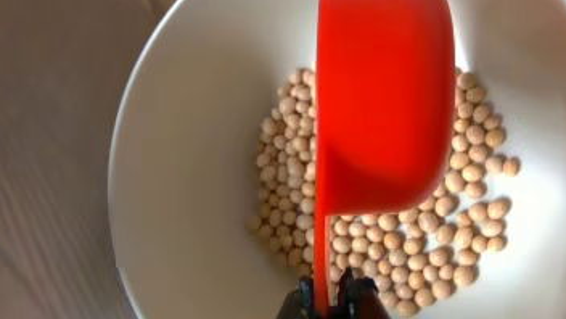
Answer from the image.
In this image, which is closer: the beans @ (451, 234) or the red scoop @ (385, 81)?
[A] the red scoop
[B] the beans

[A] the red scoop

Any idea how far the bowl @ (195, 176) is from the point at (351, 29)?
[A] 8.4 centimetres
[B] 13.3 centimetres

[B] 13.3 centimetres

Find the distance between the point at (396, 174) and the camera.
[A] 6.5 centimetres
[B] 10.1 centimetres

[B] 10.1 centimetres

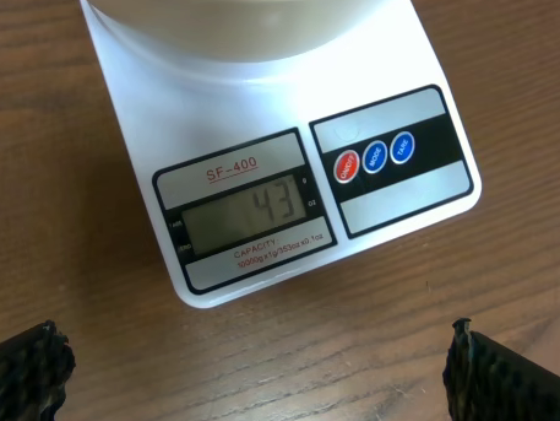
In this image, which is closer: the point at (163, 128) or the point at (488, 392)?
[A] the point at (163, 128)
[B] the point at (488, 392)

[B] the point at (488, 392)

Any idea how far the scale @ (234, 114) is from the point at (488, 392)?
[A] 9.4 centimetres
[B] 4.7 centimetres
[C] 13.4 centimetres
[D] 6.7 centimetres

[C] 13.4 centimetres

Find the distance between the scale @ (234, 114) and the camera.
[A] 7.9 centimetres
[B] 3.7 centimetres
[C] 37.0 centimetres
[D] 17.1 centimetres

[D] 17.1 centimetres

